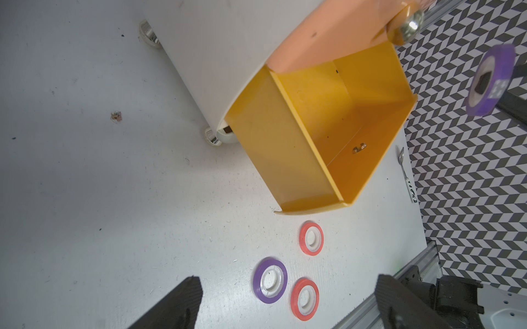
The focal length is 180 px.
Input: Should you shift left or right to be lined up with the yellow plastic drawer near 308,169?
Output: right
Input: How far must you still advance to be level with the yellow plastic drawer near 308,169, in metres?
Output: 0.047 metres
